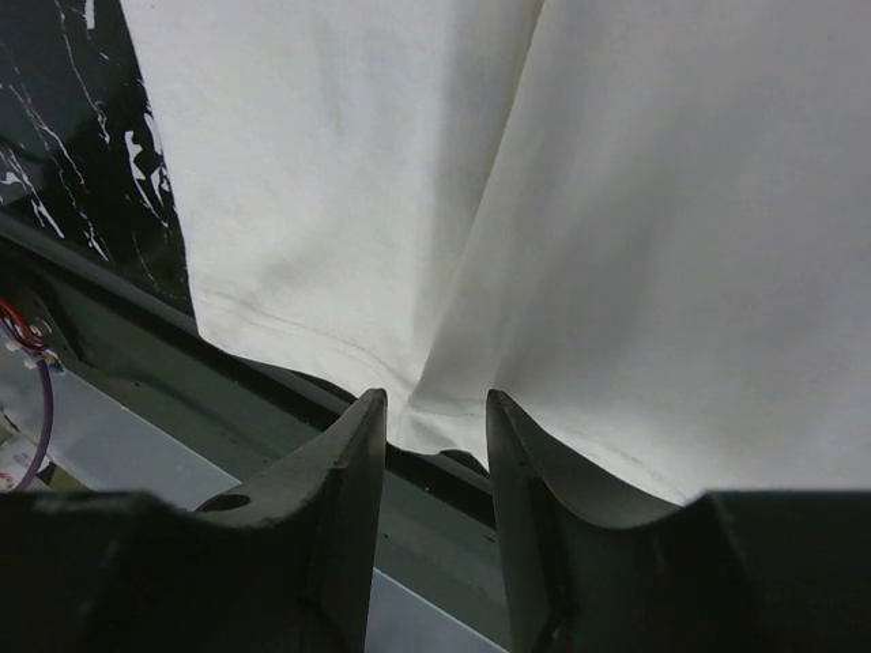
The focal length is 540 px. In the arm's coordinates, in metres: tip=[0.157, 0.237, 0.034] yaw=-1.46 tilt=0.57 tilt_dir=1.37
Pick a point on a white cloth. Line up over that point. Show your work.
White cloth: at (591, 210)
Spot straight below the gripper: (461, 369)
Error right in the picture ≈ 0.027 m
Error up in the picture ≈ 0.055 m
Picture right, in the arm's axes = (cos(yaw), sin(yaw)) = (cos(-1.46), sin(-1.46)) = (0.111, -0.994)
Picture up, in the arm's axes = (-sin(yaw), cos(yaw)) = (0.994, 0.111)
Move = error right × picture right + error up × picture up = 0.027 × (0.111, -0.994) + 0.055 × (0.994, 0.111) = (0.058, -0.021) m
New position = tip + move = (0.157, 0.237) + (0.058, -0.021) = (0.215, 0.216) m
Length of the move = √(0.058² + (-0.021)²) = 0.062 m
Already lined up (within 0.02 m)? 0.062 ≥ 0.02, so no
